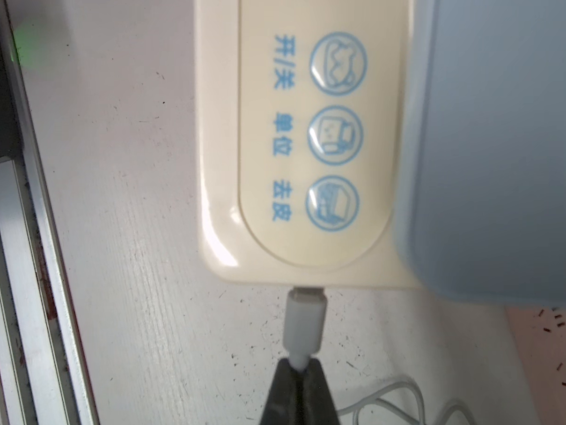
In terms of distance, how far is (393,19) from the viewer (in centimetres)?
6.8

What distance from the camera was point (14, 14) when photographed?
0.996 ft

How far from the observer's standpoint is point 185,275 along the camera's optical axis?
0.285 metres

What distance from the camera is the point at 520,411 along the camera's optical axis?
0.938ft

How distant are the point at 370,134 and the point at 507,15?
0.032 m

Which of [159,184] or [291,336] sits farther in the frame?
[159,184]

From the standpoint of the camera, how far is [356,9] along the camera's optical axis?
6.9cm

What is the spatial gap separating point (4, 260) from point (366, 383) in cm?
33.0

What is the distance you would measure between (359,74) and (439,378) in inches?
11.79

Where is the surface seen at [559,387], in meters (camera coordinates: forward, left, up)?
(0.263, -0.232, -0.136)

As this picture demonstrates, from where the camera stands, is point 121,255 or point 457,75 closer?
point 457,75

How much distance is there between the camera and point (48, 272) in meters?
0.282

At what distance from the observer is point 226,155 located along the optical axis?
7.7 cm

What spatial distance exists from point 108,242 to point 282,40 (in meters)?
0.270

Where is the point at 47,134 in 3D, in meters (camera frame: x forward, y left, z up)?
(0.293, 0.214, 0.067)

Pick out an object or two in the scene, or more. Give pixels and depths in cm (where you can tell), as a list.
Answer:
- grey cable (418, 408)
- pink power strip (565, 369): 26.4 cm
- scale (311, 109): 7.3 cm

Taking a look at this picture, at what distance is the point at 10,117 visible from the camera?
284 mm

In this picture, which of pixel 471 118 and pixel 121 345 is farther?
pixel 121 345
